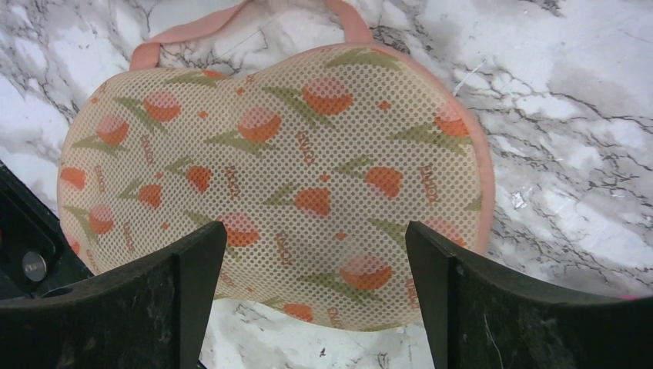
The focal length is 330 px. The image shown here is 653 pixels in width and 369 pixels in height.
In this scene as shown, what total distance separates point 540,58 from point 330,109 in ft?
0.45

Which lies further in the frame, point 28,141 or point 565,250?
point 28,141

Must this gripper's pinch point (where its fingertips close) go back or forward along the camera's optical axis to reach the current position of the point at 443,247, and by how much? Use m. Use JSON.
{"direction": "back", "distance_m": 0.041}

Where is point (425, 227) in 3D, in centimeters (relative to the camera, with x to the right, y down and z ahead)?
(3.8, 1.6, 13.2)

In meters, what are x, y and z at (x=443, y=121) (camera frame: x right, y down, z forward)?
(0.062, -0.035, 0.179)

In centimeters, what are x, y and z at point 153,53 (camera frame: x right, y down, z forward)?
(-14.1, -10.8, 26.6)

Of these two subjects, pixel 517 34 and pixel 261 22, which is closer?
pixel 517 34

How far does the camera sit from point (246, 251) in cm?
20.8

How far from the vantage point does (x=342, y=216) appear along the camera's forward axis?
0.657 ft

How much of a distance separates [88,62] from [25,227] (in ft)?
0.57

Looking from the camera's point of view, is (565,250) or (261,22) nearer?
(565,250)

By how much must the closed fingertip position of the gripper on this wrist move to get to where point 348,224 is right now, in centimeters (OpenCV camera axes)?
(1.8, 0.4, 5.0)

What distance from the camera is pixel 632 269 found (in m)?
0.20

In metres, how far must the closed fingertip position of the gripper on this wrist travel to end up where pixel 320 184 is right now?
0.06

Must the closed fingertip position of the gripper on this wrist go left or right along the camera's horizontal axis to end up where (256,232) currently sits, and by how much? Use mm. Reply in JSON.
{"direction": "left", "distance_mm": 38}

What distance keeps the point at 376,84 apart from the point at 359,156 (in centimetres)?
4.2

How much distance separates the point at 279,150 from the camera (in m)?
0.21

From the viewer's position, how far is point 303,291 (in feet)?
0.68

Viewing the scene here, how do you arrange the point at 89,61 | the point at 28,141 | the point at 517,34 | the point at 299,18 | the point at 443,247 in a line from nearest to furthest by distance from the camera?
the point at 443,247 → the point at 517,34 → the point at 299,18 → the point at 89,61 → the point at 28,141

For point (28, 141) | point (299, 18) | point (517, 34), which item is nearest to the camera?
point (517, 34)

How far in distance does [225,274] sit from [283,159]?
3.33 inches

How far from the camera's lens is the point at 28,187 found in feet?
1.06

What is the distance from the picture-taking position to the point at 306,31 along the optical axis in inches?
9.44

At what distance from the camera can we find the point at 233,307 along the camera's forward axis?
0.28 metres

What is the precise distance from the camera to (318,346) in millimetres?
265

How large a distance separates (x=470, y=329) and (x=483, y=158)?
0.12 meters

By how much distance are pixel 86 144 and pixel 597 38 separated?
354mm
